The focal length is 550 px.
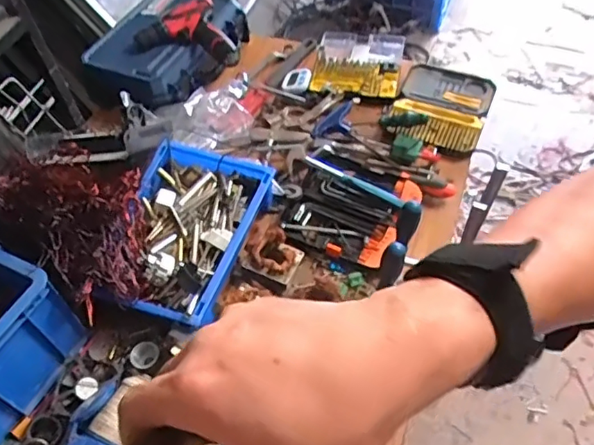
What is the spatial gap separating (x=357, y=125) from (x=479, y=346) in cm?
96.2

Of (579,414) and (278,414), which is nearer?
(278,414)

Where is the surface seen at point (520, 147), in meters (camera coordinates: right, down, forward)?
(0.926, -0.309, 2.263)

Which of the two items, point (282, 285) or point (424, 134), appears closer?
point (282, 285)

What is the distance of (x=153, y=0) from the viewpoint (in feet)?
4.262

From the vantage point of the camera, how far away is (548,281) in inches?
9.13

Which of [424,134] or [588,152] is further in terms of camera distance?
[588,152]

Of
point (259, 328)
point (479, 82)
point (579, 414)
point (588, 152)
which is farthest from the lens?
point (588, 152)

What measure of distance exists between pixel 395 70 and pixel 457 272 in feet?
3.467

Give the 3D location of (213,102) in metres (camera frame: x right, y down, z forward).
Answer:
(-0.175, -0.252, 1.145)

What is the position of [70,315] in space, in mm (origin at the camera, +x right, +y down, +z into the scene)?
(-338, 139, 815)

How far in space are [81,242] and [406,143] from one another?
631mm

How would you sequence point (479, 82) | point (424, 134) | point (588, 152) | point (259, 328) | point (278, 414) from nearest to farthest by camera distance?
point (278, 414) < point (259, 328) < point (424, 134) < point (479, 82) < point (588, 152)

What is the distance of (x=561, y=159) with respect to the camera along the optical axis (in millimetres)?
2117

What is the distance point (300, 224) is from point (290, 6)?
6.820ft

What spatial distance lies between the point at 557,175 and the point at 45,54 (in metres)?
1.771

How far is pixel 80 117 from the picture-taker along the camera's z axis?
1381 mm

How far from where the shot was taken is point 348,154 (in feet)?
3.587

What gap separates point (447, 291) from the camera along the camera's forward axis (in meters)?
0.227

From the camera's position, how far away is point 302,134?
1.114 m

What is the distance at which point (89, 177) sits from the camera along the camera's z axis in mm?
826

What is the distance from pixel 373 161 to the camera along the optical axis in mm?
1077

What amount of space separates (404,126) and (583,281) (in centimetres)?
87.9
